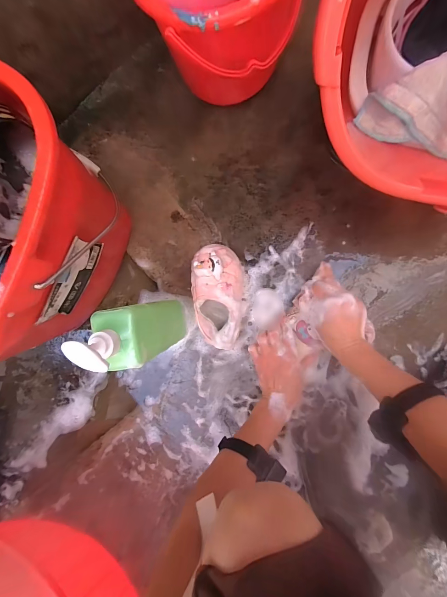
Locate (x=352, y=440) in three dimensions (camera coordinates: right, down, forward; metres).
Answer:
(0.237, 0.261, 0.514)

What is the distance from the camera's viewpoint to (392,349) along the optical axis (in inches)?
20.19

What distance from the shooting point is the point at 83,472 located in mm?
605

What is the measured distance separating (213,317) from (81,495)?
1.659ft

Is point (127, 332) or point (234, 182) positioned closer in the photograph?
point (127, 332)

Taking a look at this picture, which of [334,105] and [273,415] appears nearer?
[334,105]

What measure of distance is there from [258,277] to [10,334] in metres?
0.404

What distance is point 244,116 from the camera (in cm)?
54.0

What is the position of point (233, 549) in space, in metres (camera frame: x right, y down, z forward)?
(0.007, 0.189, 0.209)

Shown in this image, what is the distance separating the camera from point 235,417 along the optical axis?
1.799ft

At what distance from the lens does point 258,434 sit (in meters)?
0.435

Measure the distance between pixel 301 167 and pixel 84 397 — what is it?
0.660m

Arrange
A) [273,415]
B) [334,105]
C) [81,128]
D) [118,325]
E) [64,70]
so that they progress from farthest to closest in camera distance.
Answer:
[81,128]
[64,70]
[273,415]
[118,325]
[334,105]

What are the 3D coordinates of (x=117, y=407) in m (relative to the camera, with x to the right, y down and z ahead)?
(-0.233, 0.239, 0.599)

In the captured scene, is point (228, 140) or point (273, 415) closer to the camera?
point (273, 415)

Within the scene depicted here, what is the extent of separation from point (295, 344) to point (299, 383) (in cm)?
6.8

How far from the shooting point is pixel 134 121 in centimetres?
56.8

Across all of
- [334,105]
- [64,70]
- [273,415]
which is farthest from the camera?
[64,70]

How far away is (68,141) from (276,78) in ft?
1.448

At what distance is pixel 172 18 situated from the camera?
1.104ft

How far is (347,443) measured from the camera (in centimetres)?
51.5

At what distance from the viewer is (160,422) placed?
22.79 inches

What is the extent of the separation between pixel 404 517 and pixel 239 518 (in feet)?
1.527
